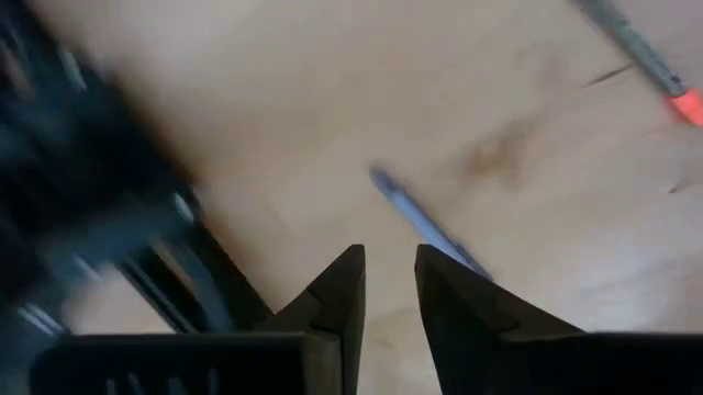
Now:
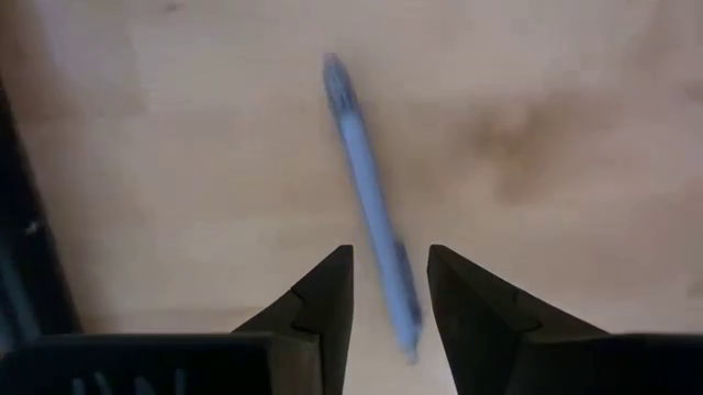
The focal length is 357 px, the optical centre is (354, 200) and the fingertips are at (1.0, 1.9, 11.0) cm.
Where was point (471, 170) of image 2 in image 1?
[479, 185]
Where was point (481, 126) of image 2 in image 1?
[472, 159]
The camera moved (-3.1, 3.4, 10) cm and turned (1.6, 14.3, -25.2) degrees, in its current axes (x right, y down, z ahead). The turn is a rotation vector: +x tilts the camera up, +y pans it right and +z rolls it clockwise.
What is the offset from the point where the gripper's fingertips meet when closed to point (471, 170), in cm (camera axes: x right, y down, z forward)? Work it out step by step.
In image 1: (479, 185)
Lens distortion: small
Corrected for the turn = (479, 185) rotated by (-1.6, -14.3, 25.2) degrees = (381, 228)
Shift in x = 381 - 471 = -90 px
Pixels from centre = 381 - 354 = 27 px
Depth = (focal length · move right - pixels from centre · move ahead) / shift = (357 · (-3.1) - 27 · 10) / (-90) = (-1106.7 - 270) / (-90) = -1376.7 / (-90) = 15.3 cm
Right of the camera = (x - centre x) · depth / focal length = (471 - 354) · 15.3 / 357 = 5.0 cm
Down from the camera = (y - centre y) · depth / focal length = (170 - 200) · 15.3 / 357 = -1.3 cm
From the fingertips = (right, down, depth) - fingertips = (5.0, -1.3, 15.3) - (1.0, 1.9, 11.0) = (4.0, -3.2, 4.3) cm
Between the fingers? no
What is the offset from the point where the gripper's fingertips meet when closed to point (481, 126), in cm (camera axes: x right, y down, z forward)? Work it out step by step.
In image 1: (472, 159)
Lens distortion: small
Corrected for the turn = (472, 159) rotated by (-1.6, -14.3, 25.2) degrees = (385, 203)
Shift in x = 385 - 481 = -96 px
Pixels from centre = 385 - 354 = 31 px
Depth = (focal length · move right - pixels from centre · move ahead) / shift = (357 · (-3.1) - 31 · 10) / (-96) = (-1106.7 - 310) / (-96) = -1416.7 / (-96) = 14.8 cm
Right of the camera = (x - centre x) · depth / focal length = (481 - 354) · 14.8 / 357 = 5.3 cm
Down from the camera = (y - centre y) · depth / focal length = (126 - 200) · 14.8 / 357 = -3.1 cm
From the fingertips = (right, down, depth) - fingertips = (5.3, -3.1, 14.8) - (1.0, 1.9, 11.0) = (4.3, -5.0, 3.8) cm
Between the fingers? no
